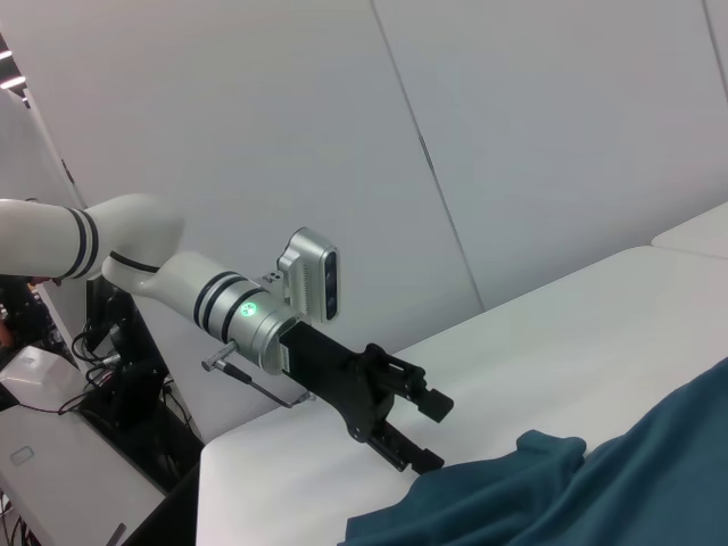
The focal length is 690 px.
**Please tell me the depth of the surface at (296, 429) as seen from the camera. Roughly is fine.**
The camera is 74 cm from the surface at (296, 429).

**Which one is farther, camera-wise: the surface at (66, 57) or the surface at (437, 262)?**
the surface at (437, 262)

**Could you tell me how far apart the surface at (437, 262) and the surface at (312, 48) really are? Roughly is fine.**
31 cm

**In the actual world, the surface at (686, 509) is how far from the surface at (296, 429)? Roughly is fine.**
Approximately 45 cm.

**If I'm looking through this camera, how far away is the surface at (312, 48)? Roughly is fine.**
It's roughly 82 cm from the lens.

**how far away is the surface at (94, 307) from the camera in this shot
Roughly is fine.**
About 166 cm.

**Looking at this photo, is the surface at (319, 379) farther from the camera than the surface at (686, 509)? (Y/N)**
Y

